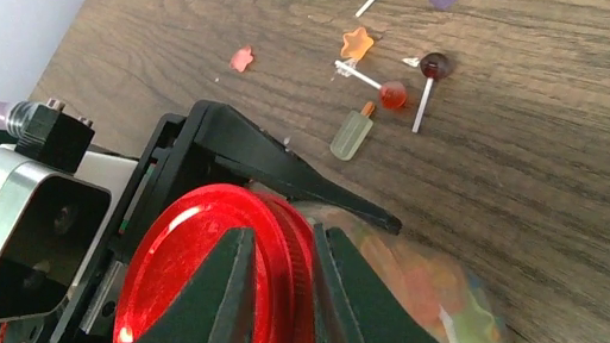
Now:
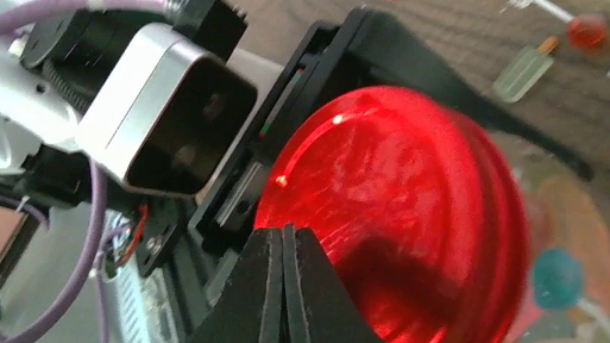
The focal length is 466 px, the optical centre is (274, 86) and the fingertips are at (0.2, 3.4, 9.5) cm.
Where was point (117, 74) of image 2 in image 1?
out of view
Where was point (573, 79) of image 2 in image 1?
[389, 136]
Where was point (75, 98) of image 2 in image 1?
out of view
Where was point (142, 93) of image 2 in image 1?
out of view
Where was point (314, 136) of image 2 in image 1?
[162, 237]
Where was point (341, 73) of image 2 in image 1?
[192, 161]
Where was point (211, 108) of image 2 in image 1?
[62, 221]
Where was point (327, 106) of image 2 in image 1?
[172, 206]
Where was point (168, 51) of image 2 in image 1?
[11, 175]
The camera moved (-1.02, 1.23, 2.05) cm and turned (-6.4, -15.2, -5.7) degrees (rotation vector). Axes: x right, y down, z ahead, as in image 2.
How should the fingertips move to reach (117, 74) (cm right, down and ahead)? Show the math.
In image 1: out of view, so can't triangulate
Depth by eye ≈ 12.9 cm
Right of the camera = (x - centre x) × depth / focal length = (117 - 274) × 12.9 / 466 = -4.3 cm
Down from the camera = (y - centre y) × depth / focal length = (74 - 86) × 12.9 / 466 = -0.3 cm
Offset = (right, down, depth) - fingertips = (-4.3, -0.3, 12.9) - (0.2, 3.4, 9.5) = (-4.5, -3.7, 3.4) cm
If I closed now, would that point be between the fingertips? no
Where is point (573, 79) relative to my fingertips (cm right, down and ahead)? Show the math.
In image 1: (389, 136)
Lens distortion: too large to triangulate
Depth by eye ≈ 20.3 cm
Right of the camera ≈ 13.2 cm
Down from the camera ≈ -0.3 cm
Offset = (right, down, depth) - fingertips = (13.2, -0.3, 20.3) - (0.2, 3.4, 9.5) = (13.0, -3.7, 10.8) cm
If I closed now, would that point be between the fingertips? no
